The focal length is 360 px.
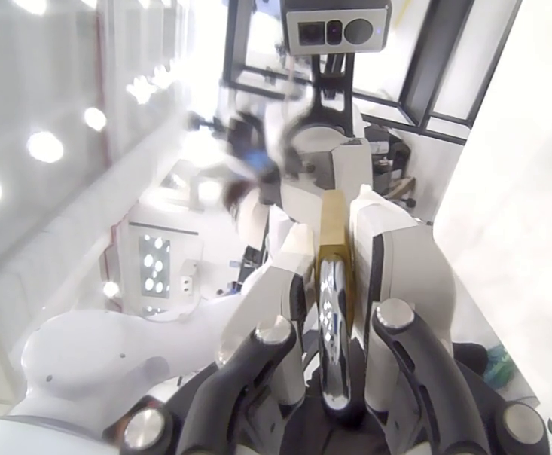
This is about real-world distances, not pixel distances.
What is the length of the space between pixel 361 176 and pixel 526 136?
32.2cm

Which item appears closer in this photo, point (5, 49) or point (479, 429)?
point (479, 429)

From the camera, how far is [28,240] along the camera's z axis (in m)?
4.36

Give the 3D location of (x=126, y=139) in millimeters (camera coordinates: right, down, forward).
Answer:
(-2044, -1210, 5496)

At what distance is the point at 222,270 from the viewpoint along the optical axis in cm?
582.2

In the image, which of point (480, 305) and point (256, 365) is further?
point (480, 305)

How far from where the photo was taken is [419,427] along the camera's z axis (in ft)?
0.22

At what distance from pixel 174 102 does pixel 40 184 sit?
7.645 feet

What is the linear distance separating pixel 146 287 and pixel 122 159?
1.96 m

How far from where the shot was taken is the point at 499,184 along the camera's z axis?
425 mm

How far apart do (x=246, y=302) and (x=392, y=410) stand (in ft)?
0.15

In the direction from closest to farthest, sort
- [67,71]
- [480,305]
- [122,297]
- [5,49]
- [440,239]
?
[480,305], [440,239], [5,49], [67,71], [122,297]

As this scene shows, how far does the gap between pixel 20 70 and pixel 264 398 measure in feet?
15.54

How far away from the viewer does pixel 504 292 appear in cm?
37.8

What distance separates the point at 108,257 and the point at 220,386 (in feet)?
19.65

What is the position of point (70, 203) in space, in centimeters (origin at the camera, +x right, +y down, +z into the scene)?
(-245.0, -28.6, 483.7)

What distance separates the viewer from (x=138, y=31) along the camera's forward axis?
16.987 ft

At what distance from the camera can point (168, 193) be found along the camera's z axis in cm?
576.1

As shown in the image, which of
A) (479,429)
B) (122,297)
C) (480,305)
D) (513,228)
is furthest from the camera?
(122,297)

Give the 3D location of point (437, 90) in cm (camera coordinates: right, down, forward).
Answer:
(54.6, -47.4, 117.0)

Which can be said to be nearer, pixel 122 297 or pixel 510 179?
pixel 510 179

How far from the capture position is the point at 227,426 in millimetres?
67

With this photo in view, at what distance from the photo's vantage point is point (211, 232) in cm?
573.6
